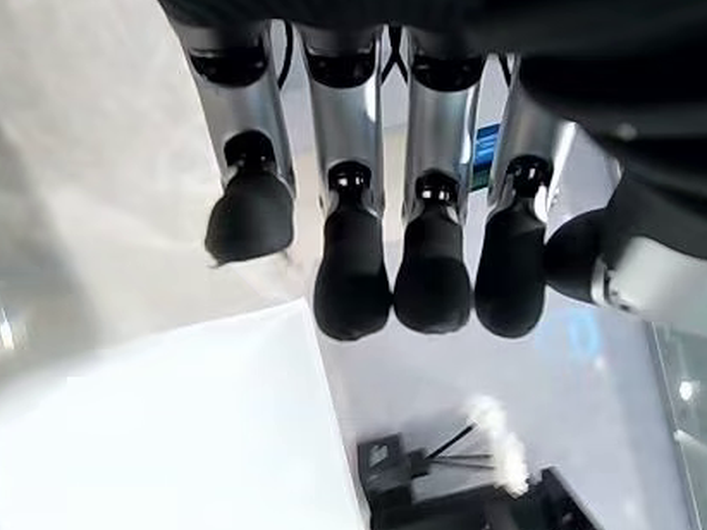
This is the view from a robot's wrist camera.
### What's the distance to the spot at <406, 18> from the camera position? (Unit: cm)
The spot at <406, 18> sits about 7.2 centimeters away.

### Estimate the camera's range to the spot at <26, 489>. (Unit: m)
Roughly 0.150 meters from the viewpoint.

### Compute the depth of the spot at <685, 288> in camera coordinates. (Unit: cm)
That's 8.8 centimeters.

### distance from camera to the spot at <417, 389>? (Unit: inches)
About 20.2 inches from the camera.

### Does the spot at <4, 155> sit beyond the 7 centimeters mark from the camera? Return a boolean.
true

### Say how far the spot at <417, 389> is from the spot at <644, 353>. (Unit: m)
It's about 0.230 meters.

